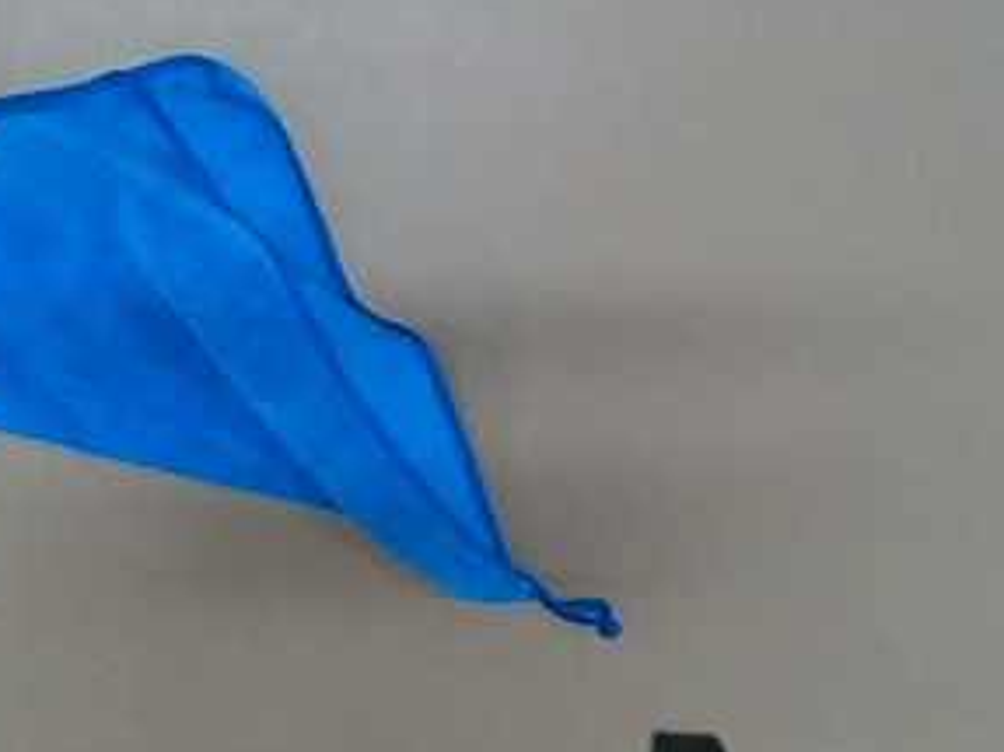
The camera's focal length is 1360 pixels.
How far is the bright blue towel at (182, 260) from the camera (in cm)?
55.1
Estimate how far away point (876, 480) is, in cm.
56.3
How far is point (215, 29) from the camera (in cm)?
53.6
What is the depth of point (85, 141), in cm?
52.7
